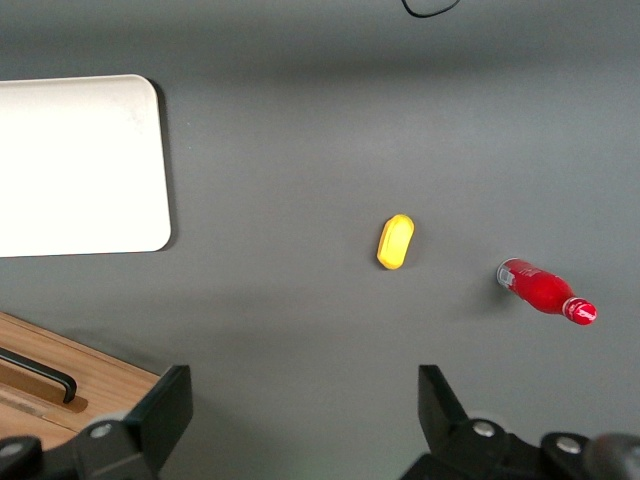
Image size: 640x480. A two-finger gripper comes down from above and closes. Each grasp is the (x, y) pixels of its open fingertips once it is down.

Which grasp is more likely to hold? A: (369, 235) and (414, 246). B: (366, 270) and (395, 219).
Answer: A

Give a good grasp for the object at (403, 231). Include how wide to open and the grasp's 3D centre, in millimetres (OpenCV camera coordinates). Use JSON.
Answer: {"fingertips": [[374, 234], [410, 245]], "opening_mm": 58, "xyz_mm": [103, -1, 586]}

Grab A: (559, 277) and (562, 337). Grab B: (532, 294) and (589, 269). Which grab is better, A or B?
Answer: A

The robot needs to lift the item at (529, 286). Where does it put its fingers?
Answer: [[554, 321], [576, 285]]

